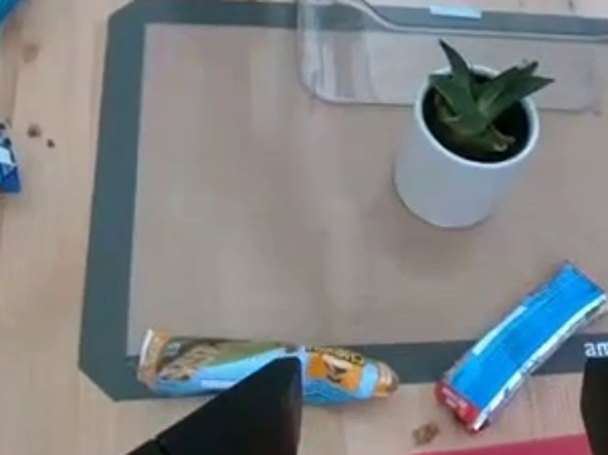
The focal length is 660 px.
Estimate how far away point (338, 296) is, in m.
0.40
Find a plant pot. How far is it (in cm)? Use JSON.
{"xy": [451, 187], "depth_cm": 38.8}
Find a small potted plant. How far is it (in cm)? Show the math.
Location: (469, 146)
Edges: (442, 225), (492, 71)
Size in the image = √((492 − 442)² + (225 − 71)²) = 162 px
Actual size ≈ 9.8 cm
Depth = focal length × actual size ÷ size in the image = 660 × 9.8 ÷ 162 = 39.9 cm
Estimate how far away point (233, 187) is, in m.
0.42
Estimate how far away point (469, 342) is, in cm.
40.0
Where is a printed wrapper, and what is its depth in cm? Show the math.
Location: (190, 367)
Edges: (140, 361), (396, 384)
Size in the image = √((396 − 140)² + (384 − 361)²) = 257 px
Actual size ≈ 13.7 cm
Depth = focal length × actual size ÷ size in the image = 660 × 13.7 ÷ 257 = 35.2 cm
